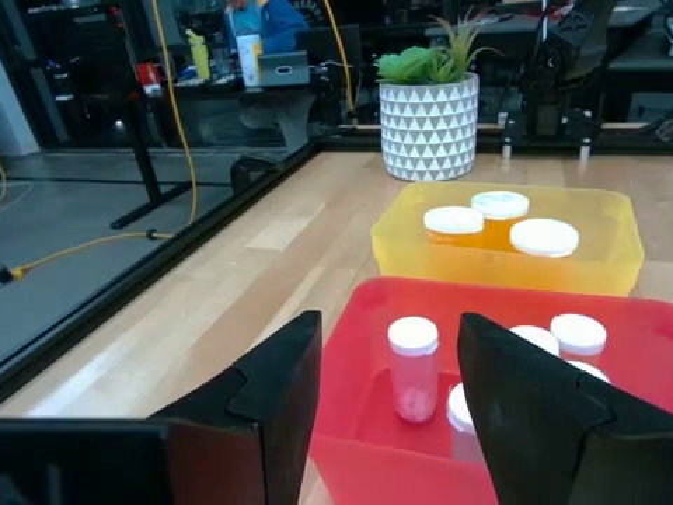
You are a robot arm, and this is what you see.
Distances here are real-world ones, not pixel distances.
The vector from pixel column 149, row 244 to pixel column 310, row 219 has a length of 2.07 m.
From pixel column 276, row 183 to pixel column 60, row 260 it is 2.15 m.
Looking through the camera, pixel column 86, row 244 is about 2.48 m away.
